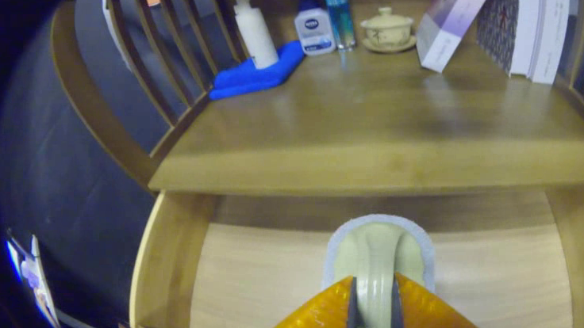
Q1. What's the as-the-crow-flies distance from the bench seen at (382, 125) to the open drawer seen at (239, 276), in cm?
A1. About 27.0 cm

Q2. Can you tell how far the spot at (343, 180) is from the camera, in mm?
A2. About 198 mm

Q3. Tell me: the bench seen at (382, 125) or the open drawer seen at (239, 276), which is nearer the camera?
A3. The bench

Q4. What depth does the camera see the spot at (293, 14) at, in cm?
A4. About 39.6 cm

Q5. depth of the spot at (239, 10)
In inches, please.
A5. About 13.6 in

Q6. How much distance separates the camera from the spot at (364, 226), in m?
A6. About 0.154 m

